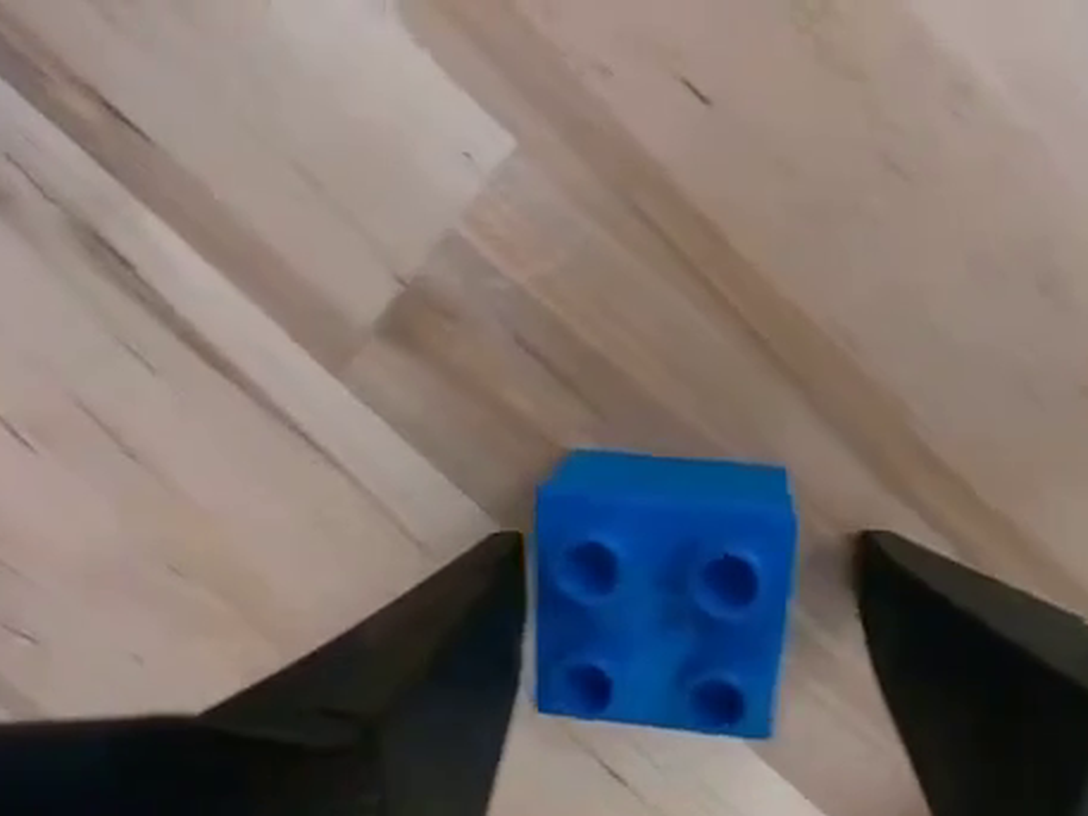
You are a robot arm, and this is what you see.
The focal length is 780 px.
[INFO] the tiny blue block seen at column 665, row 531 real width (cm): 3.1
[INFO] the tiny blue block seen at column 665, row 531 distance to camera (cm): 9.4
